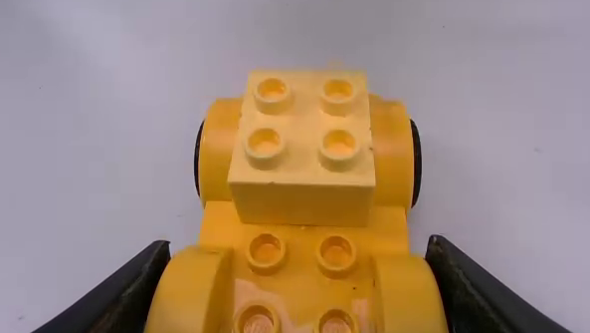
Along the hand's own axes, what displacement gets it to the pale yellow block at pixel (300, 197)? Right 0 mm, up 19 mm, forward 0 mm.
